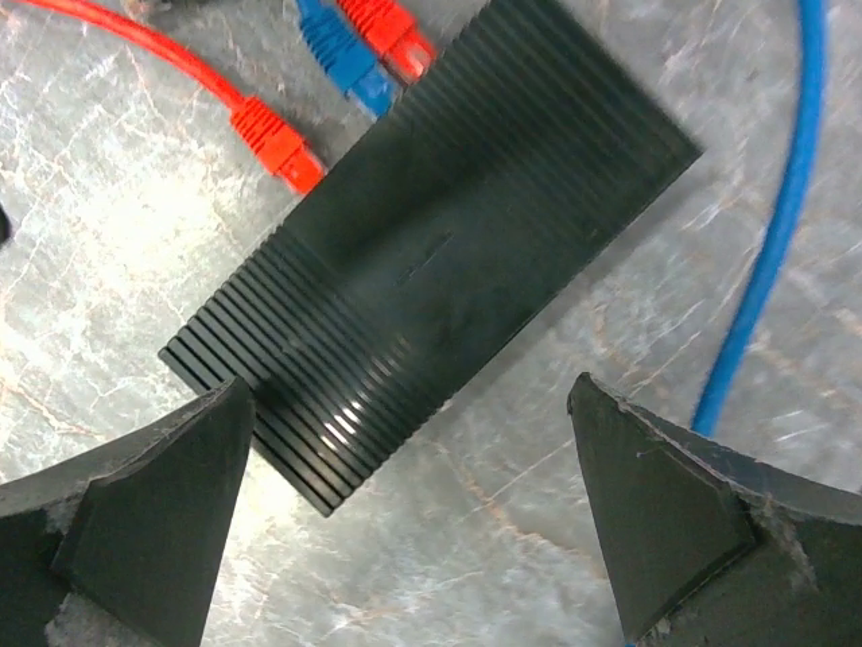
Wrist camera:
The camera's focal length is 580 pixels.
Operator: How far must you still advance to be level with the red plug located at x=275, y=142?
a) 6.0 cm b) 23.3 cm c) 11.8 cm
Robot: a) 6.0 cm
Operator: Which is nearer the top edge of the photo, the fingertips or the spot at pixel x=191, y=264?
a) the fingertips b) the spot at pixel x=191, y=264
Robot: b) the spot at pixel x=191, y=264
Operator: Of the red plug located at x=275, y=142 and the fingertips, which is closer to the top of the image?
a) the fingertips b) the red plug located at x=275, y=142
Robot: b) the red plug located at x=275, y=142
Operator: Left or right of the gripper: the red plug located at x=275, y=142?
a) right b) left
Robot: b) left
